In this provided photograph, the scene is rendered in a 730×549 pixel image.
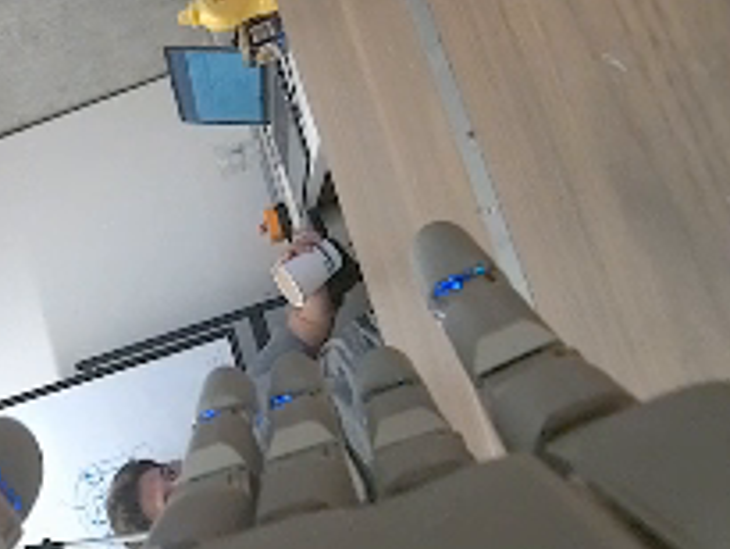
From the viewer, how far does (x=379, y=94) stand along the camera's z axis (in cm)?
39.9

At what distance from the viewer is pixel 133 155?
239.1 centimetres

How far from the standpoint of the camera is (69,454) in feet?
6.275

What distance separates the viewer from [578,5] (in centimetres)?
21.9

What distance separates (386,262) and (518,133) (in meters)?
0.217

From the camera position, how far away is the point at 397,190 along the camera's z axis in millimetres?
420

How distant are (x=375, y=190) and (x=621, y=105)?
25.1cm

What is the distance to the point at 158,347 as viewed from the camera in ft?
6.523

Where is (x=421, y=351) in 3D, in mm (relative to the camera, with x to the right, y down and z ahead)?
(26, 40, 467)

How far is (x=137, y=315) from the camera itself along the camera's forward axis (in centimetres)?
231.3

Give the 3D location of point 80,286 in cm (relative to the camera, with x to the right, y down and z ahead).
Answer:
(-85.9, 3.2, 229.1)

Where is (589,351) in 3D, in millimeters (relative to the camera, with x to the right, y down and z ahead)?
(61, 22, 270)

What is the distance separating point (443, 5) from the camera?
0.978ft

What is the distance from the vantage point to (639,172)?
216mm

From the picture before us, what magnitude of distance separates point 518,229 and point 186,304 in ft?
7.014
